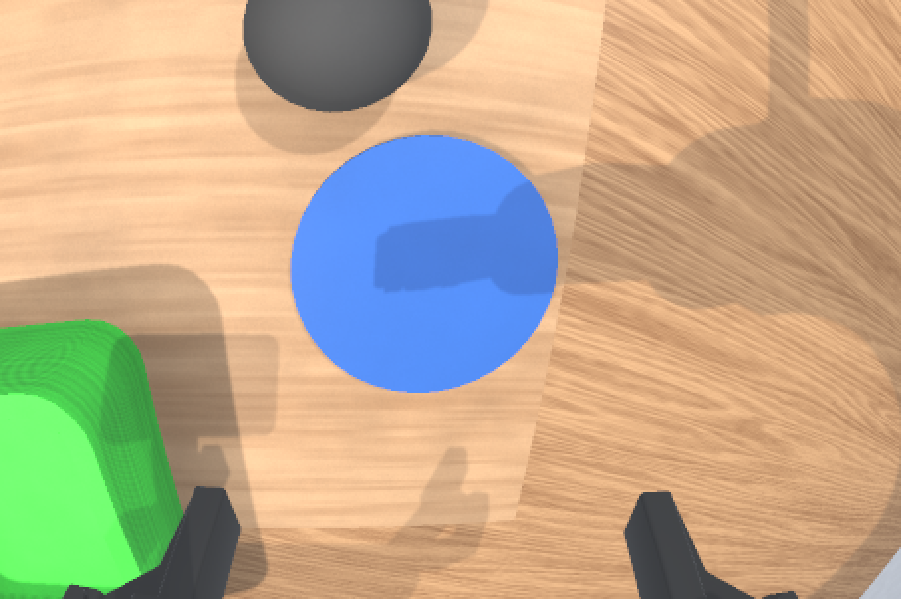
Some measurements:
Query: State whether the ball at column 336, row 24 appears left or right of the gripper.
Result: left
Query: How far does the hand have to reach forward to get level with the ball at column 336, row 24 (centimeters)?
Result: 5.8 centimeters
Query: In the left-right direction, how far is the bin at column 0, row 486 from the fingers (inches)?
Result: left by 7.3 inches
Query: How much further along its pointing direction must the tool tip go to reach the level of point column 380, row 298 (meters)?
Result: 0.086 meters
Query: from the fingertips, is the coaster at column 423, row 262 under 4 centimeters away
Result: no
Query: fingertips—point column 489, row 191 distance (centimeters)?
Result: 10.4 centimeters
